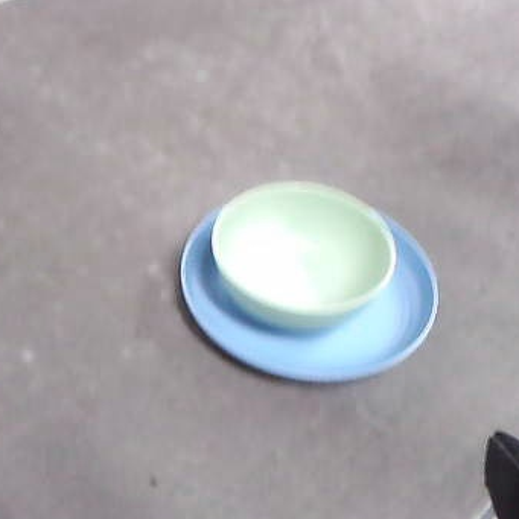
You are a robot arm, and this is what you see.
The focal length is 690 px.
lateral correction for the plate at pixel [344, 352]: right
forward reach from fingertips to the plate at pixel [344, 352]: 14 in
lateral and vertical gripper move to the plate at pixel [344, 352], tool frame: right: 3 in, then down: 6 in
